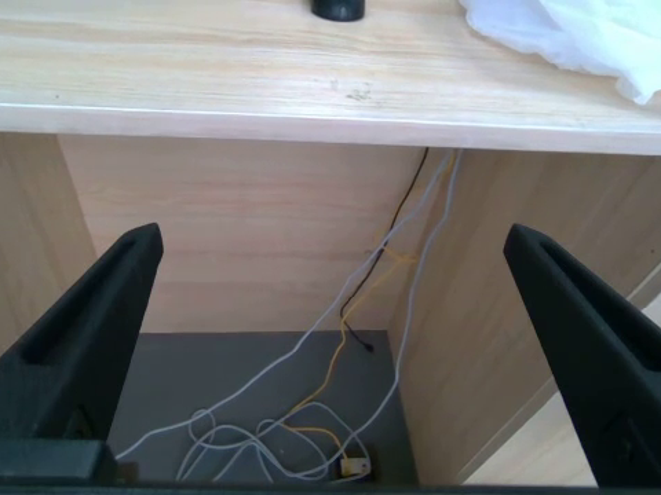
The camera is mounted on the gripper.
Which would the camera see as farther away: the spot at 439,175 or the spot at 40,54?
The spot at 439,175.
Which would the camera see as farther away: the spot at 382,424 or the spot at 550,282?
The spot at 382,424.
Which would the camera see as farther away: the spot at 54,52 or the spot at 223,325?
The spot at 223,325.
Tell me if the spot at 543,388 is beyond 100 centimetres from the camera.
No.
